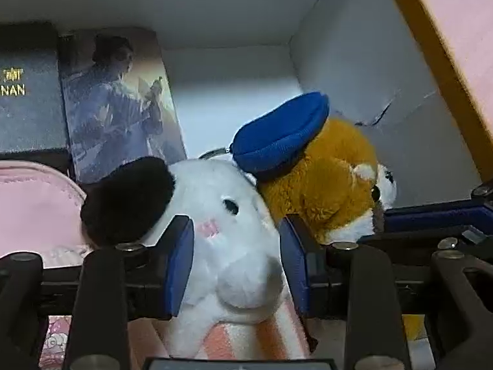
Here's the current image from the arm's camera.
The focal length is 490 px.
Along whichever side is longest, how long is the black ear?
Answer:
0.038 m
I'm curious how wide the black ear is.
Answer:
0.024 m
